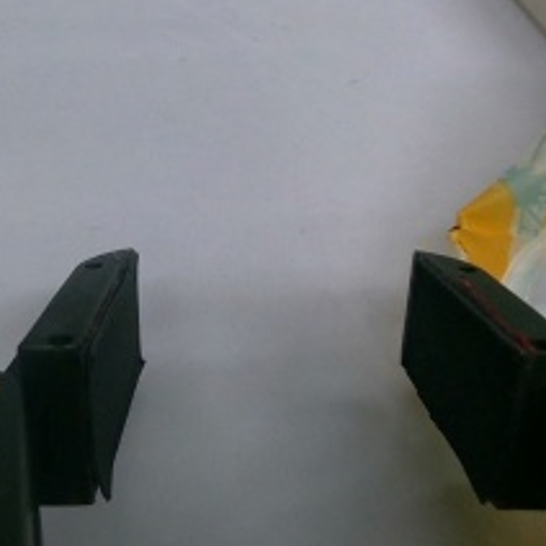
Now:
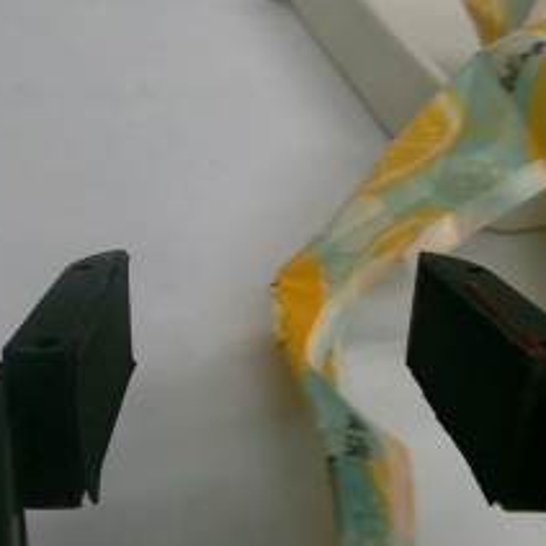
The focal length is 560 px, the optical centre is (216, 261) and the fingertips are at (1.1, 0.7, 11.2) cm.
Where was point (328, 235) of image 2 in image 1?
[530, 168]
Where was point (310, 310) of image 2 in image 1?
[496, 262]
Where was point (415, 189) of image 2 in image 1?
out of view
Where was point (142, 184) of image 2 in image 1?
[267, 107]
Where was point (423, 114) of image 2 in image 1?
out of view
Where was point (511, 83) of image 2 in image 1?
out of view
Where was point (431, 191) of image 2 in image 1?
out of view
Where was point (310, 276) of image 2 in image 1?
[499, 220]
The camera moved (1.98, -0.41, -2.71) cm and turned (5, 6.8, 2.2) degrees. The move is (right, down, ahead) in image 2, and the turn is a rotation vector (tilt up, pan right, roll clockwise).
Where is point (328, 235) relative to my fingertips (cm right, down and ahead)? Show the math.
Same point in image 1: (530, 168)
Lens distortion: small
Corrected for the turn = (530, 168) rotated by (-5, -6.8, -2.2) degrees = (442, 211)
Parallax in x = 442 - 328 = 114 px
Pixels from centre = 442 - 216 = 226 px
Depth = (focal length * move right - pixels from centre * move ahead) / parallax = (560 * 1.98 - 226 * (-2.71)) / 114 = (1108.8 - (-612.46)) / 114 = 1721.26 / 114 = 15.1 cm
Right of the camera = (x - centre x) * depth / focal length = (328 - 216) * 15.1 / 560 = 3.0 cm
Down from the camera = (y - centre y) * depth / focal length = (235 - 261) * 15.1 / 560 = -0.7 cm
Offset = (right, down, depth) - fingertips = (3.0, -0.7, 15.1) - (1.1, 0.7, 11.2) = (1.9, -1.4, 3.9) cm
Would the fingertips close on that exact spot? no
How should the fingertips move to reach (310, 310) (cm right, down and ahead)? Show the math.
Same point in image 1: (496, 262)
Lens distortion: small
Corrected for the turn = (496, 262) rotated by (-5, -6.8, -2.2) degrees = (419, 301)
Parallax in x = 419 - 310 = 109 px
Pixels from centre = 419 - 216 = 203 px
Depth = (focal length * move right - pixels from centre * move ahead) / parallax = (560 * 1.98 - 203 * (-2.71)) / 109 = (1108.8 - (-550.13)) / 109 = 1658.93 / 109 = 15.2 cm
Right of the camera = (x - centre x) * depth / focal length = (310 - 216) * 15.2 / 560 = 2.6 cm
Down from the camera = (y - centre y) * depth / focal length = (310 - 261) * 15.2 / 560 = 1.3 cm
Offset = (right, down, depth) - fingertips = (2.6, 1.3, 15.2) - (1.1, 0.7, 11.2) = (1.5, 0.6, 4.0) cm
Would the fingertips close on that exact spot? no
